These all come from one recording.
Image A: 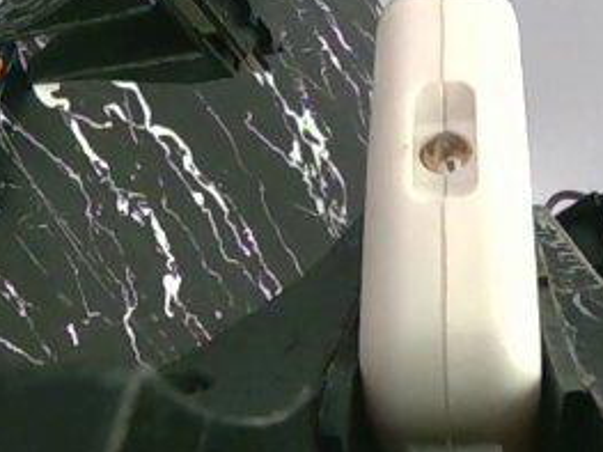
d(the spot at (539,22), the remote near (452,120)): 0.768 m
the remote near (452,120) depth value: 0.090 m
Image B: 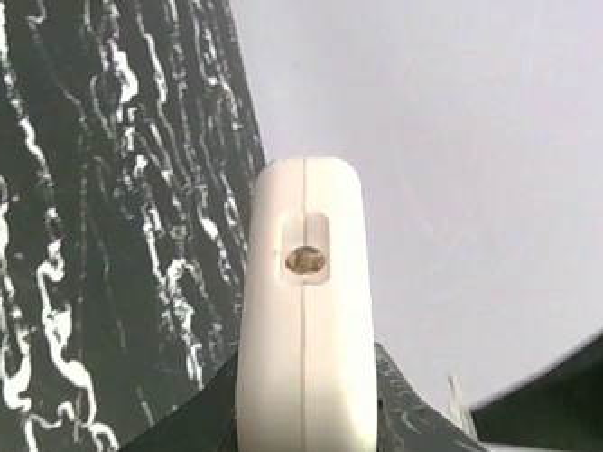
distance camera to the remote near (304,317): 0.087 m
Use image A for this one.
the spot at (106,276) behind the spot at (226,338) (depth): 0.297 m
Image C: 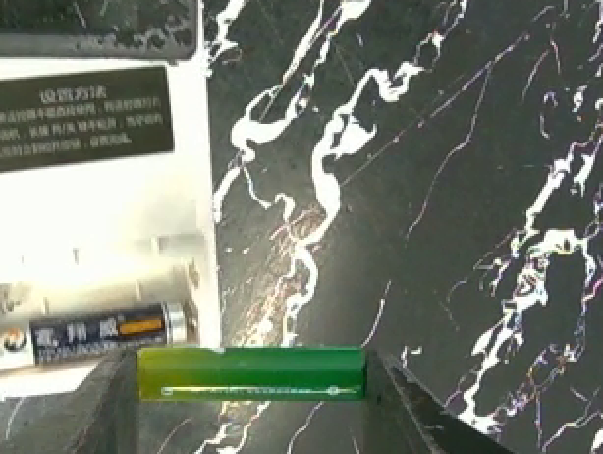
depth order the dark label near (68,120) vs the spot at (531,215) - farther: the spot at (531,215)
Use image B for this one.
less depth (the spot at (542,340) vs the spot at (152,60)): the spot at (152,60)
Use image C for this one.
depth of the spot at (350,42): 0.353 m
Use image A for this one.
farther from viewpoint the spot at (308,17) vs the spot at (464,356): the spot at (308,17)
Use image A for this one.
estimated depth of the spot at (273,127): 0.545 m
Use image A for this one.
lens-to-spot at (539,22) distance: 0.807 m
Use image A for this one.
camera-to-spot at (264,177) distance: 0.516 m
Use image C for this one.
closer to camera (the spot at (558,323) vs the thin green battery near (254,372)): the thin green battery near (254,372)
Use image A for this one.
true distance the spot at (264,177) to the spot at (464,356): 0.442 m
